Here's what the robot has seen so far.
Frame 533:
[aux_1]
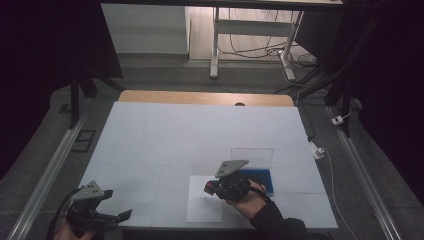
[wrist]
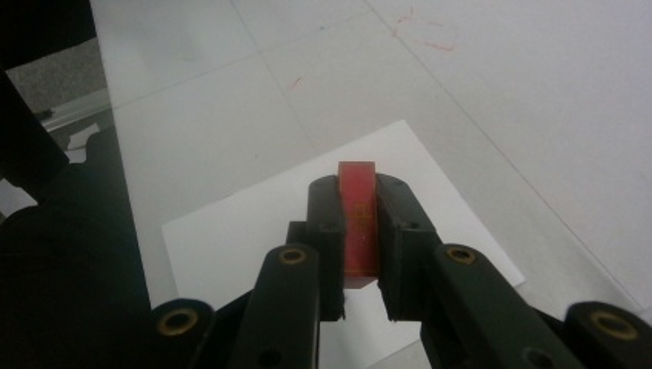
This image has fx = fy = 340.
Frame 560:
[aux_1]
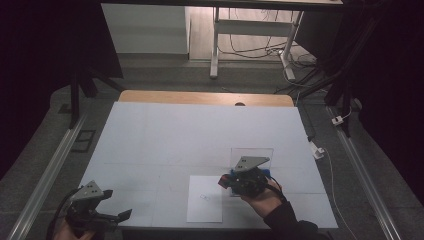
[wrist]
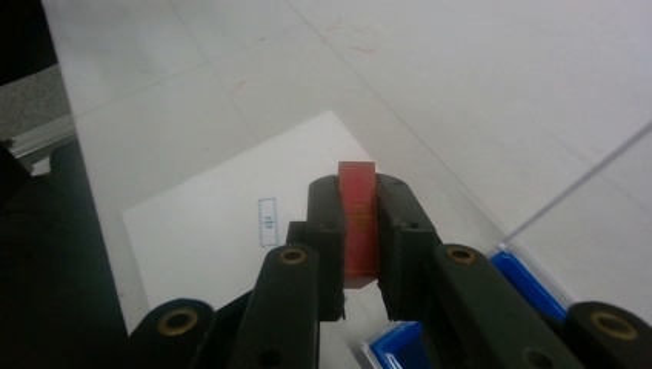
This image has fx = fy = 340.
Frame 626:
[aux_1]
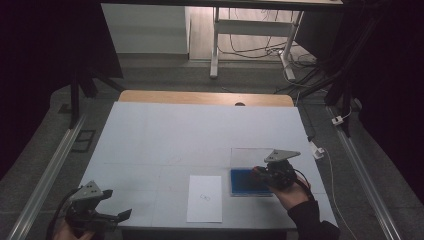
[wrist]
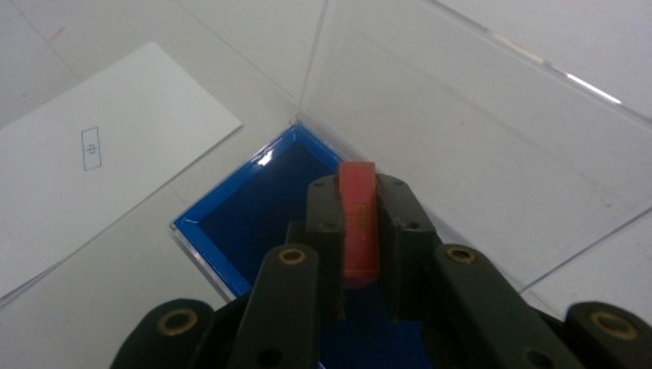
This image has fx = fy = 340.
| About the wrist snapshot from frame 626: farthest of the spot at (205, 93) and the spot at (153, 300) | the spot at (205, 93) |
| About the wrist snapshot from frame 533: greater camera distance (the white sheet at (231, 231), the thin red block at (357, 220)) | the white sheet |
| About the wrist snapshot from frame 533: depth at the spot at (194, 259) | 168 millimetres |
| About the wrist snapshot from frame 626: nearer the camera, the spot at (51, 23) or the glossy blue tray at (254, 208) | the glossy blue tray at (254, 208) |
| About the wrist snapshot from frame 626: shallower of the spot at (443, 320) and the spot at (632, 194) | the spot at (443, 320) |
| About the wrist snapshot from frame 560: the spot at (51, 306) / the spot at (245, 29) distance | 241 millimetres |
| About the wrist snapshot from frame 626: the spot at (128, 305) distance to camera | 158 millimetres |
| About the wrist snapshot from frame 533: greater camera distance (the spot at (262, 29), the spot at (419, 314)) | the spot at (262, 29) |
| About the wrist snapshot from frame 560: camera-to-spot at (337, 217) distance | 84 millimetres |
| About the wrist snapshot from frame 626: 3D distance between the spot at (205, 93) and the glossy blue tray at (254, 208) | 98 millimetres |
